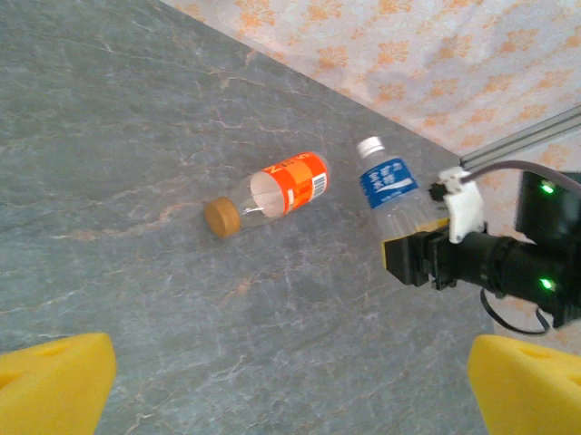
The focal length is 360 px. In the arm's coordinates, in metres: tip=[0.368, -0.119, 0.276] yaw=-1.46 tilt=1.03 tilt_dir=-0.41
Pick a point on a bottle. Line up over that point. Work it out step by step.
Bottle: pixel (275, 190)
Going straight down, the gripper lands at: (88, 359)
Gap right in the image ≈ 0.140 m
Gap up in the image ≈ 0.171 m
Image right, in the arm's axes = (cos(yaw), sin(yaw)) = (cos(-1.46), sin(-1.46)) = (0.111, -0.994)
Image up, in the arm's axes = (-sin(yaw), cos(yaw)) = (0.994, 0.111)
Move = gap right × image right + gap up × image up = 0.140 × (0.111, -0.994) + 0.171 × (0.994, 0.111) = (0.186, -0.120) m
New position = tip + move = (0.368, -0.119) + (0.186, -0.120) = (0.554, -0.239) m
Distance to move = √(0.186² + (-0.120)²) = 0.221 m
Lined up already (within 0.02 m)? 0.221 ≥ 0.02, so no
